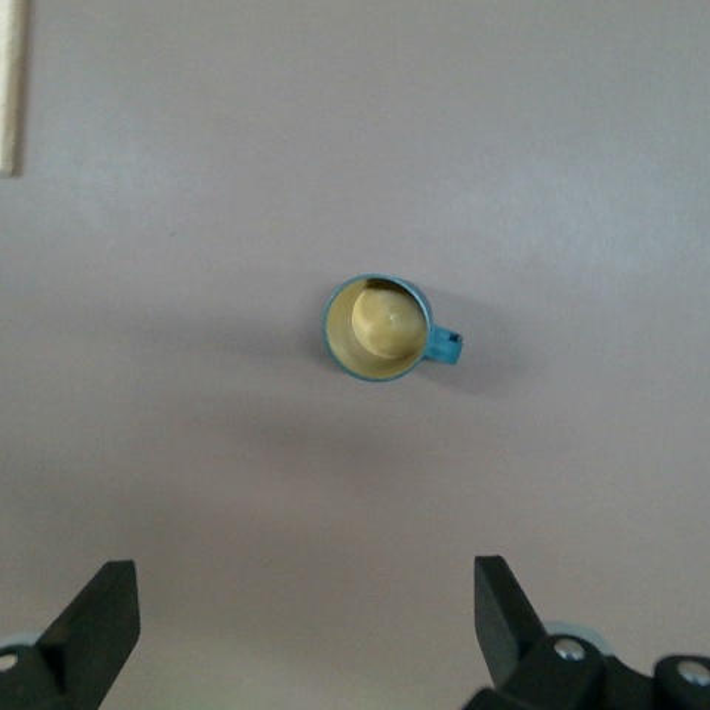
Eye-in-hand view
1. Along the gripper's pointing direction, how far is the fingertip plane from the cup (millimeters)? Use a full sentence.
Counting only the direction the gripper points, the cup is ahead of the jaw tips by 365 mm.
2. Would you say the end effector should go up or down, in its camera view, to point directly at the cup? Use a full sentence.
Going by the hand-eye camera, the hand must shift toward the cup up.
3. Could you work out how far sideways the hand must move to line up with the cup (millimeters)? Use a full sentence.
Compared with the fingertips, the cup sits off to the side by 45 mm right.
